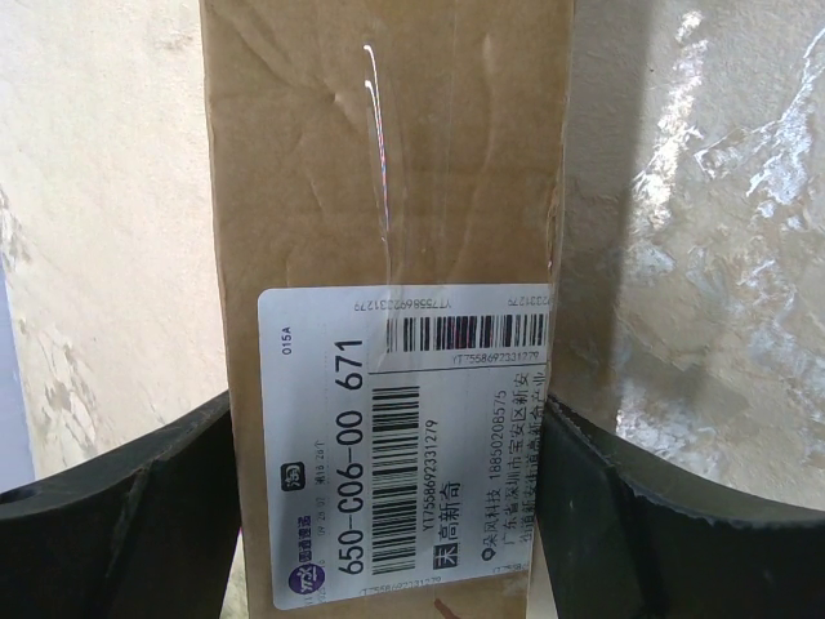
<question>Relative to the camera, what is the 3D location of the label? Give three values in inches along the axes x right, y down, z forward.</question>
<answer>(-0.1, 0.6, 4.2)</answer>
